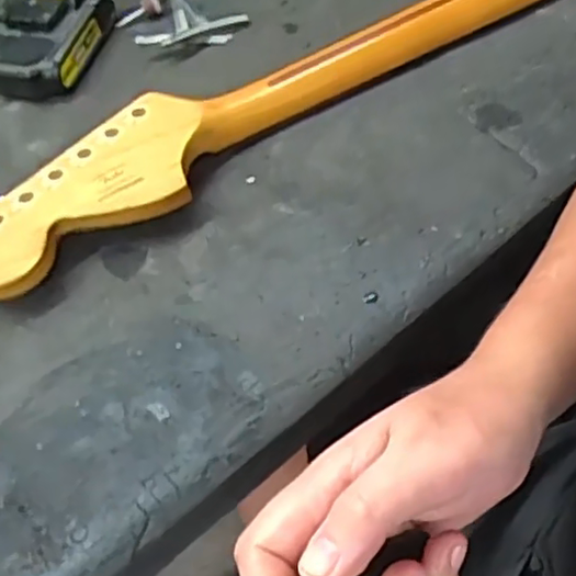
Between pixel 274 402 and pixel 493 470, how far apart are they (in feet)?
0.542

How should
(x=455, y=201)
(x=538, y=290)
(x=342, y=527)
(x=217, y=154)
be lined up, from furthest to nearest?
(x=217, y=154)
(x=455, y=201)
(x=538, y=290)
(x=342, y=527)

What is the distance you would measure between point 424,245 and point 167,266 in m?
0.167

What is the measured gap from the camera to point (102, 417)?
0.401 metres

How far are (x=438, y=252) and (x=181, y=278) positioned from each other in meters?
0.165

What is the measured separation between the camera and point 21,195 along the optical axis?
0.474m

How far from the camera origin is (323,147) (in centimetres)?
50.5

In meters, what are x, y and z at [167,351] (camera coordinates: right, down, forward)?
(-0.071, 0.041, 0.423)

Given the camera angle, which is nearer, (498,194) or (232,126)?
(498,194)

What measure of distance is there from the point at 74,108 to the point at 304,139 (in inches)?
7.33

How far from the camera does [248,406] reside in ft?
1.285

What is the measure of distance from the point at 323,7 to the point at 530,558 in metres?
0.465

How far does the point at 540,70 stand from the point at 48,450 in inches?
16.62

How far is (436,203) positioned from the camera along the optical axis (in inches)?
17.81

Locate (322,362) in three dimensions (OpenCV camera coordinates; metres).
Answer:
(0.022, 0.046, 0.402)

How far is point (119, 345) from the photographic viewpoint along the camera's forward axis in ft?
1.408

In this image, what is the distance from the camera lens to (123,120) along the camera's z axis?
503mm

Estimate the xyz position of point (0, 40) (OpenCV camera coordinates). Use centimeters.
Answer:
(-21.4, -18.3, 58.2)

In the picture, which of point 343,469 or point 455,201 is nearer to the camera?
point 343,469

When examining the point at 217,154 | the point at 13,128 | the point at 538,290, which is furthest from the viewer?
the point at 13,128

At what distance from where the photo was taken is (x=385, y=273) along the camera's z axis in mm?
427

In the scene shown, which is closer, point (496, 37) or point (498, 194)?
point (498, 194)

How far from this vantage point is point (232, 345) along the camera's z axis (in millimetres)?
418
